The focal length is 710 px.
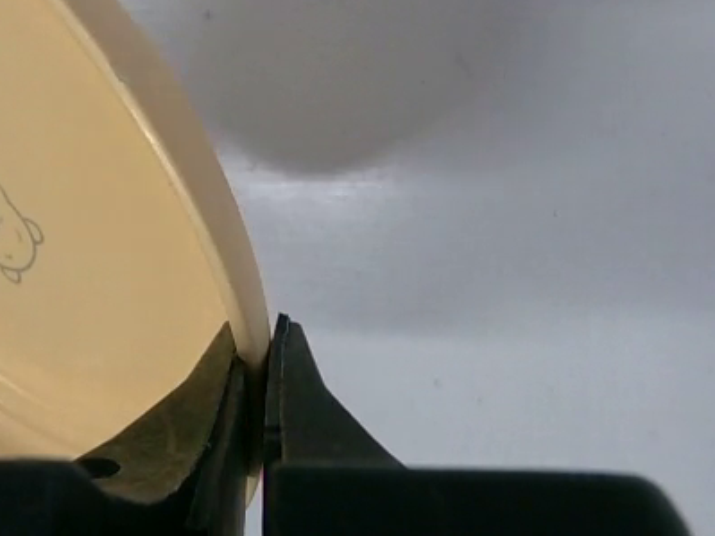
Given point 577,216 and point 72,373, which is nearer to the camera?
point 72,373

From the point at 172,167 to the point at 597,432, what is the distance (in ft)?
0.974

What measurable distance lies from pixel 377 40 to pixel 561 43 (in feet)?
0.235

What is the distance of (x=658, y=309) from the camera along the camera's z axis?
316 millimetres

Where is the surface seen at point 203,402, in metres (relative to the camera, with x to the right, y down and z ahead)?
(-0.021, 0.018, 0.096)

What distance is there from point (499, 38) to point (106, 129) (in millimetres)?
188

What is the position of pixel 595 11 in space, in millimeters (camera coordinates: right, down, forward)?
(88, -96, 268)

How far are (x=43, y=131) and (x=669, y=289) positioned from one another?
0.262 meters

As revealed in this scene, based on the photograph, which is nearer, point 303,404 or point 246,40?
point 303,404

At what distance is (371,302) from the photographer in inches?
13.52

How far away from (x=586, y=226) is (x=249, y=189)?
0.150 meters

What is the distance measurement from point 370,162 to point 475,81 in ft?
0.185

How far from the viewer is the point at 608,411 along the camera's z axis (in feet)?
1.126

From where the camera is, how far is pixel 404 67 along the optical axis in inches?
11.45

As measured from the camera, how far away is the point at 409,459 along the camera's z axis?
382 millimetres

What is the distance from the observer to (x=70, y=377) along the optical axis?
192 millimetres

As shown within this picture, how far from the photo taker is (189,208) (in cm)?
11.0

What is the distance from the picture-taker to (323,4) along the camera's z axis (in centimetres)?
28.6

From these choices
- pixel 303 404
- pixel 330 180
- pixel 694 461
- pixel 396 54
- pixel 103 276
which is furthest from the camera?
pixel 694 461

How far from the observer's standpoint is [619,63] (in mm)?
275

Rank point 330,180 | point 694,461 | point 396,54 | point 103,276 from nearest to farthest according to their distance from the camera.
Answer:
point 103,276 < point 396,54 < point 330,180 < point 694,461

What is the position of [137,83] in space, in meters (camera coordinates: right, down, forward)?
(-0.035, -0.029, 0.106)

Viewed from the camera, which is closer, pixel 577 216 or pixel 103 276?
pixel 103 276
